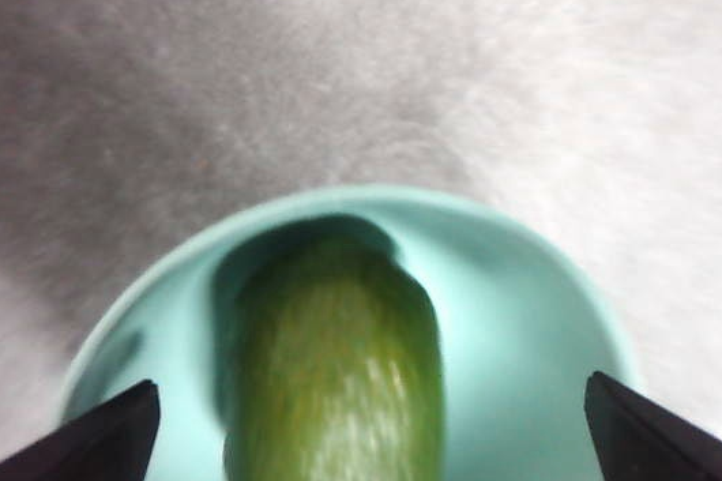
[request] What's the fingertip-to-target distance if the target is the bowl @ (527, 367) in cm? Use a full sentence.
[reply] The bowl @ (527, 367) lies roughly 5.7 cm from the fingertips.
